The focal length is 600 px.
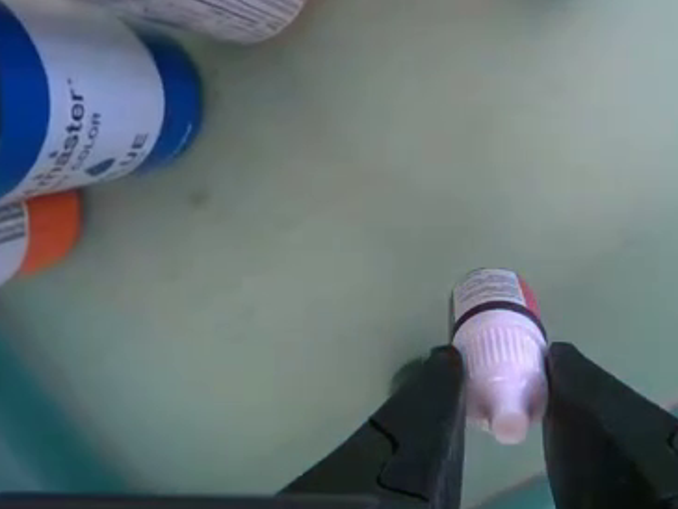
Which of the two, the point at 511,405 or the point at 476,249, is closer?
the point at 511,405

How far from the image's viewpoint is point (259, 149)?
0.483 ft

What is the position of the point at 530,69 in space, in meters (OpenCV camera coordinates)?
(0.044, -0.042, 0.134)

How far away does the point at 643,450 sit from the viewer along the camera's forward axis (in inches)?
2.40

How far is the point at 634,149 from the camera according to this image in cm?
13.4

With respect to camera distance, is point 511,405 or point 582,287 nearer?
point 511,405

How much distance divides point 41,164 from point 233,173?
0.06 meters

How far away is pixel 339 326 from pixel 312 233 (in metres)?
0.03

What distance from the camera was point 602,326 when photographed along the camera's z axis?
0.14 m

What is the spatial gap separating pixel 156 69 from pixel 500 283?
0.08 meters

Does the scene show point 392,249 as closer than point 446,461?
No

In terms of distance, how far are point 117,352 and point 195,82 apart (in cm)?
7.2

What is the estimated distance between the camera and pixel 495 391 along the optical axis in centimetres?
8.9

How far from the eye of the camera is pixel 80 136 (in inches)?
4.01

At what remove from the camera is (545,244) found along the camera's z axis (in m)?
0.14

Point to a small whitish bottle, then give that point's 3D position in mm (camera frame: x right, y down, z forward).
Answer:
(495,339), at (26, 14, 96)

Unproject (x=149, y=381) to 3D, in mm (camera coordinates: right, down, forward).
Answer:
(-48, 33, 164)

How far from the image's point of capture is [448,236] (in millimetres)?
145
